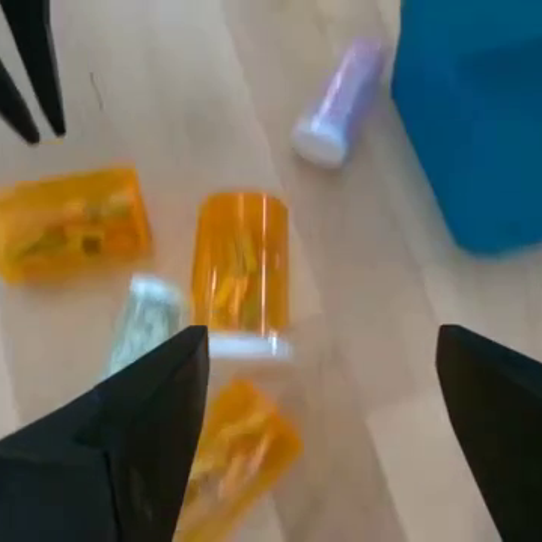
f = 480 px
**Question:** The white cap near (321,145) — how wide is it in reality?
**Answer:** 3 centimeters

**Question:** depth from camera for the white cap near (321,145)
**Answer:** 23 centimeters

**Question:** Say how far the white cap near (321,145) is from the orange translucent bottle near (54,226).
**Answer:** 12 centimeters

**Question:** What is the depth value of the orange translucent bottle near (54,226)?
**Answer:** 19 centimeters

